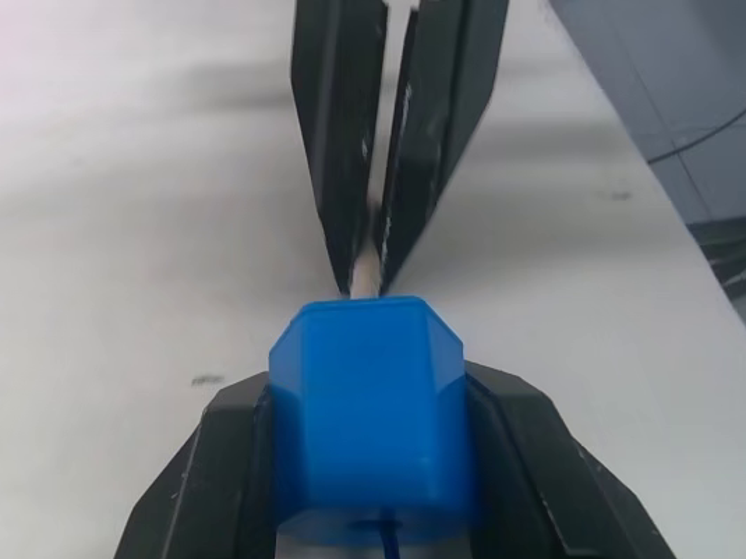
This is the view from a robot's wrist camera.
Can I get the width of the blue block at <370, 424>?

My estimate is 2.8 cm.

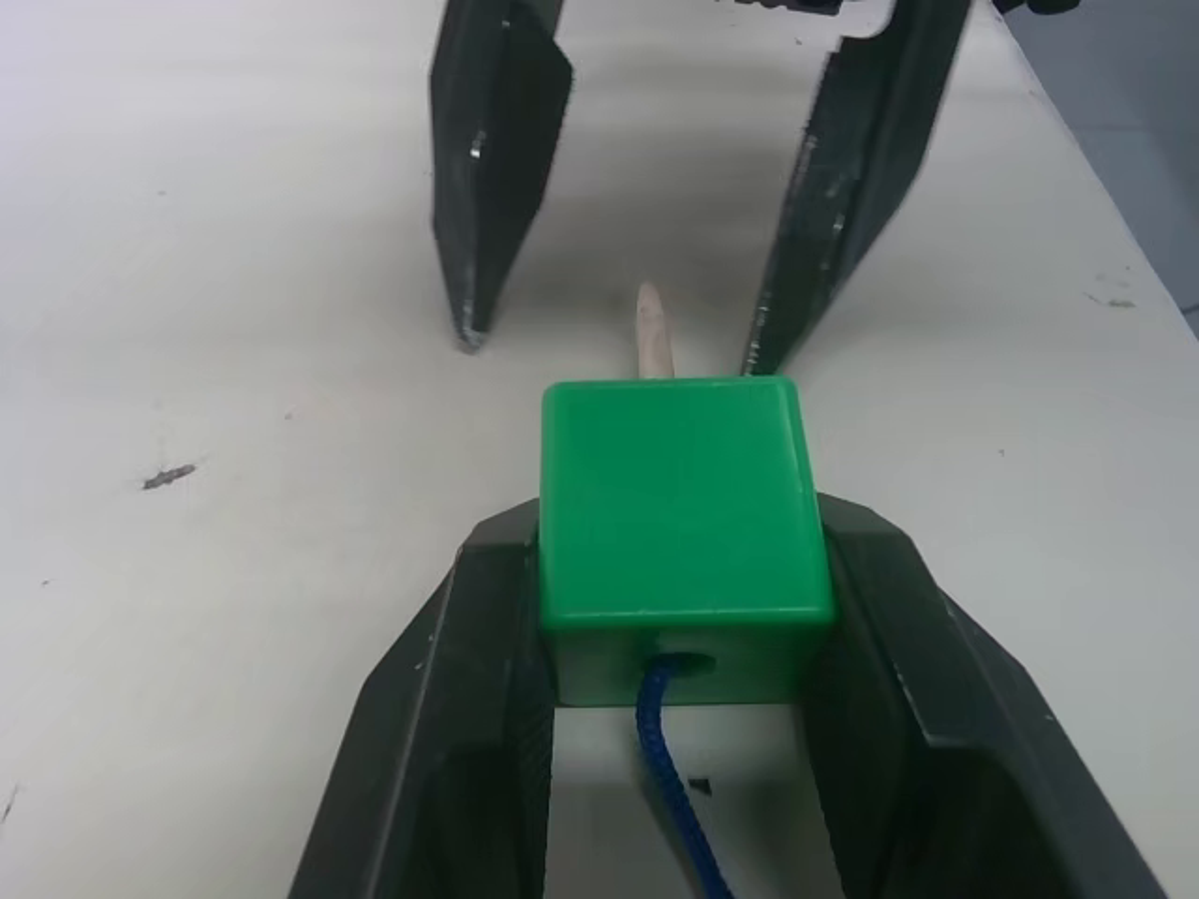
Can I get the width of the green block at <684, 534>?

My estimate is 2.9 cm.

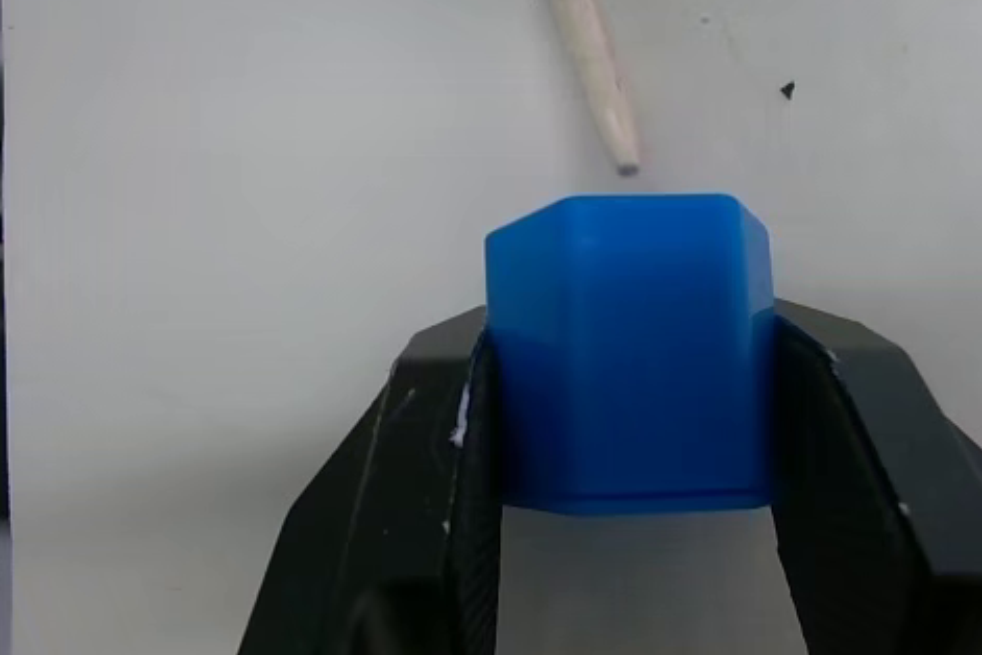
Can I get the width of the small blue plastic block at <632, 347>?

My estimate is 2.8 cm.

